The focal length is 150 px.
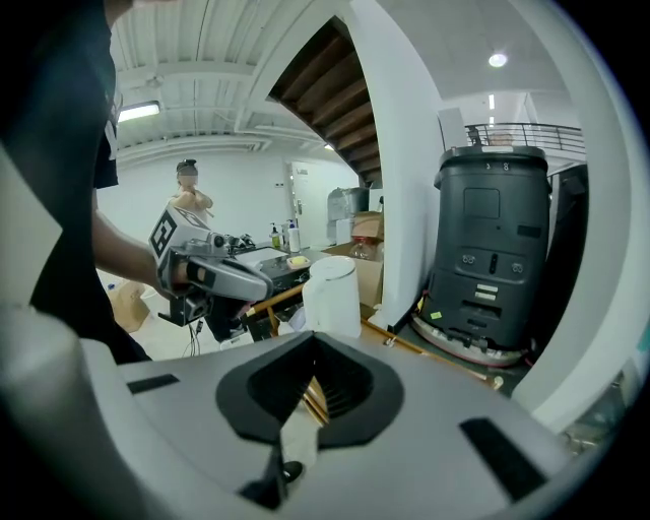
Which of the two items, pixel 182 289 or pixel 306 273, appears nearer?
pixel 182 289

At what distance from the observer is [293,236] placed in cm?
92.0

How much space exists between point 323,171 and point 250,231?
227.5cm

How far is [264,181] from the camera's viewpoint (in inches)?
110.39

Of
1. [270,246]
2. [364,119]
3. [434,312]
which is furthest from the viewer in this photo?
[364,119]

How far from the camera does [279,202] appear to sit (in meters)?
3.052

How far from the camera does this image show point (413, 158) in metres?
0.661

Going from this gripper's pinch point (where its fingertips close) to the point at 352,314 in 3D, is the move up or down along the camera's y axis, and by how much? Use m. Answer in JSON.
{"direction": "down", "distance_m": 0.113}

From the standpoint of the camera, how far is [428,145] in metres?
0.806

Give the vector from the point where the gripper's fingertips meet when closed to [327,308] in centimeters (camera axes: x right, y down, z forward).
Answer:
(3.3, 8.3, 30.6)

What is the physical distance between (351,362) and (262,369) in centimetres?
4.6

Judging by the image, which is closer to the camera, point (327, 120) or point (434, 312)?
point (434, 312)

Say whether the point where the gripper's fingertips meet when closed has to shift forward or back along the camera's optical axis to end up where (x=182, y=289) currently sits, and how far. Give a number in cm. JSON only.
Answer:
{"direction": "forward", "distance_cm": 5.3}

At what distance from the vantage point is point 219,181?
2.340 meters

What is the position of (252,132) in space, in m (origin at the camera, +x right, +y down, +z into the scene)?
(-1.073, -2.071, 1.970)

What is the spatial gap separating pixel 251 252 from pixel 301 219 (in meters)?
2.367

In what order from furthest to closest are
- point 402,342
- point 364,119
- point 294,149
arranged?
point 294,149 → point 364,119 → point 402,342

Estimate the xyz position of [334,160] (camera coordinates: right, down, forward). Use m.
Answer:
(0.432, -2.583, 3.618)

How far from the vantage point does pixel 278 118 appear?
1937mm

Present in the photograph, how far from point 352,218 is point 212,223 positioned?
7.945 ft

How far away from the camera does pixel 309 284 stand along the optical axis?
14.70 inches

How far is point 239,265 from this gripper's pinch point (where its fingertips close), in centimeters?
14.9

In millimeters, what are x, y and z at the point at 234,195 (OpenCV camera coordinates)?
(-1564, -1189, 2535)

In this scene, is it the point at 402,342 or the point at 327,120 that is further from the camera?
the point at 327,120

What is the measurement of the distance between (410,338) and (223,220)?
309.1 cm

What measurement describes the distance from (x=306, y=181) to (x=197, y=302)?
363.1 cm

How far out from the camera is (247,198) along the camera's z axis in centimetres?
268.0
